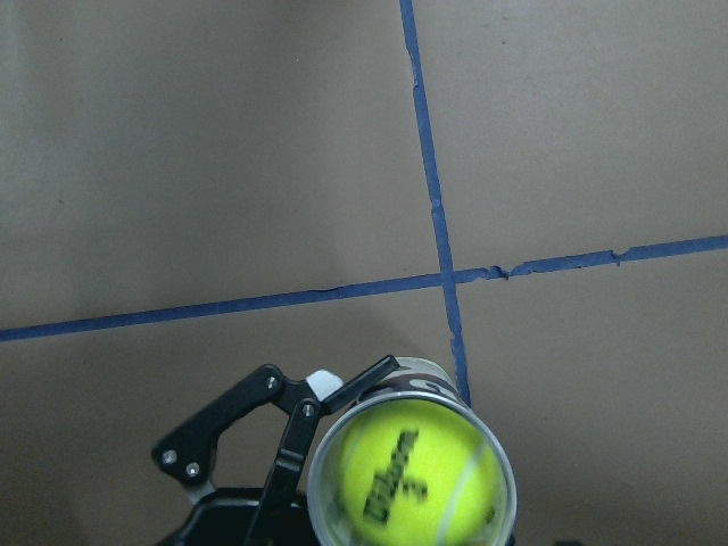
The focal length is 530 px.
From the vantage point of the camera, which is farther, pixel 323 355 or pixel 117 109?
pixel 117 109

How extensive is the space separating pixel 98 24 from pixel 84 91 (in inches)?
2.54

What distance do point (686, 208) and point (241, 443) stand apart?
15.16 inches

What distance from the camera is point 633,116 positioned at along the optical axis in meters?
0.407

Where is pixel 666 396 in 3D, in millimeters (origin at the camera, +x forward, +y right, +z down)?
(380, 218, 91)

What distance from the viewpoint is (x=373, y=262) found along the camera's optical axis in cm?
42.0

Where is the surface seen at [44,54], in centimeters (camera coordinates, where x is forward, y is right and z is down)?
(48.1, -29.4, -20.0)

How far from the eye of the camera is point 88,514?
0.423 meters

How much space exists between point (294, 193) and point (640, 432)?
32.0 cm

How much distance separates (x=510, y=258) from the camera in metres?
0.406

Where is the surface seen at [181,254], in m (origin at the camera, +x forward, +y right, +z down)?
(0.441, -0.154, -0.014)

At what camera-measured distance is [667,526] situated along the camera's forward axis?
0.369 meters

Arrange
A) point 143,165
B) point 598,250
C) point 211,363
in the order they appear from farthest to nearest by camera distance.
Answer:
point 143,165
point 211,363
point 598,250

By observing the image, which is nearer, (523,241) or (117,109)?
(523,241)

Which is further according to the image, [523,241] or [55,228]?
[55,228]

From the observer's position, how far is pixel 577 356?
391mm

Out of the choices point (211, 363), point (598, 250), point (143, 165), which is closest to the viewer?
point (598, 250)

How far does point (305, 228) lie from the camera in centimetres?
43.0

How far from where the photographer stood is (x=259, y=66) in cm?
45.2

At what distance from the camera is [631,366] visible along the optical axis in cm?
38.5

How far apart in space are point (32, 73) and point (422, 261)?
39.6cm

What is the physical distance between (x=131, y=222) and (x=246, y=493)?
31.1 cm

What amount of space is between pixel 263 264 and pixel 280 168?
8.1cm
